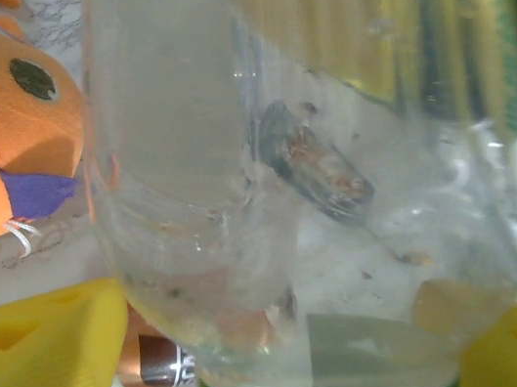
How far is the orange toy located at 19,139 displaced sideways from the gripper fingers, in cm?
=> left: 10.3
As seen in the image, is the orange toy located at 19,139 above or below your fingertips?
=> above
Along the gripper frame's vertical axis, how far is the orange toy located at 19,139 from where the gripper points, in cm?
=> up: 1.1
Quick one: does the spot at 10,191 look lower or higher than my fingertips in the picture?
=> higher
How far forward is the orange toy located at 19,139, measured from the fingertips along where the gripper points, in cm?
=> 7.3
